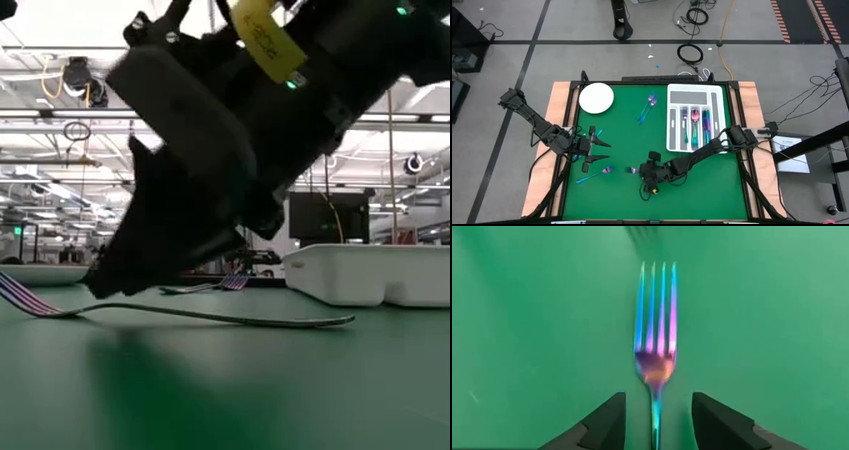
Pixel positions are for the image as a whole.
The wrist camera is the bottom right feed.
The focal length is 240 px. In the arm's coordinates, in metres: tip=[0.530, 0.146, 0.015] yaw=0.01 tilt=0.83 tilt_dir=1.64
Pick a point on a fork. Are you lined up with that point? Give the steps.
Fork: pixel (655, 351)
Going straight down, the gripper lands at: (660, 402)
Error right in the image: about -0.002 m
Error up in the image: about 0.027 m
Image right, in the arm's axes = (cos(yaw), sin(yaw)) = (cos(0.01), sin(0.01)) = (1.000, 0.010)
Image up, in the arm's axes = (-sin(yaw), cos(yaw)) = (-0.010, 1.000)
Move = error right * image right + error up * image up = -0.002 * (1.000, 0.010) + 0.027 * (-0.010, 1.000) = (-0.002, 0.027) m
Target = tip + move = (0.530, 0.146) + (-0.002, 0.027) = (0.528, 0.173) m
Length of the move = sqrt((-0.002)^2 + 0.027^2) = 0.027 m
Lined up (within 0.02 m)? 0.027 >= 0.02, so no
